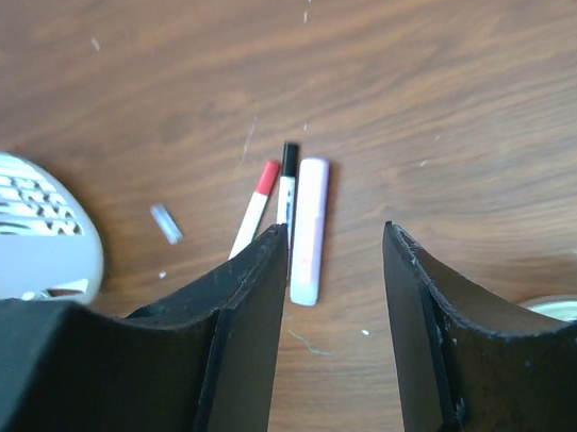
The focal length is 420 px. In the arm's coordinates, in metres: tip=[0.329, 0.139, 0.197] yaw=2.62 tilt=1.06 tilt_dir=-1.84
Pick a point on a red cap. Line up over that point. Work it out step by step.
Red cap: pixel (268, 177)
Going straight down, the gripper lands at: (434, 235)
Offset right in the picture ≈ -0.137 m
Offset up in the picture ≈ 0.050 m
Picture right, in the arm's axes = (cos(yaw), sin(yaw)) = (cos(2.62), sin(2.62)) = (-0.867, 0.498)
Picture up, in the arm's axes = (-sin(yaw), cos(yaw)) = (-0.498, -0.867)
Move = offset right × picture right + offset up × picture up = -0.137 × (-0.867, 0.498) + 0.050 × (-0.498, -0.867) = (0.094, -0.112) m
Target = tip + move = (0.329, 0.139) + (0.094, -0.112) = (0.423, 0.027) m
Distance to move = √(0.094² + (-0.112)²) = 0.146 m
Already lined up (within 0.02 m)? 0.146 ≥ 0.02, so no
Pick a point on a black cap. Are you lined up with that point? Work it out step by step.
Black cap: pixel (290, 163)
Going straight down, the gripper lands at: (434, 235)
Offset right in the picture ≈ -0.117 m
Offset up in the picture ≈ 0.061 m
Picture right, in the arm's axes = (cos(yaw), sin(yaw)) = (cos(2.62), sin(2.62)) = (-0.867, 0.498)
Picture up, in the arm's axes = (-sin(yaw), cos(yaw)) = (-0.498, -0.867)
Move = offset right × picture right + offset up × picture up = -0.117 × (-0.867, 0.498) + 0.061 × (-0.498, -0.867) = (0.071, -0.111) m
Target = tip + move = (0.329, 0.139) + (0.071, -0.111) = (0.400, 0.028) m
Distance to move = √(0.071² + (-0.111)²) = 0.132 m
Lined up (within 0.02 m)? 0.132 ≥ 0.02, so no
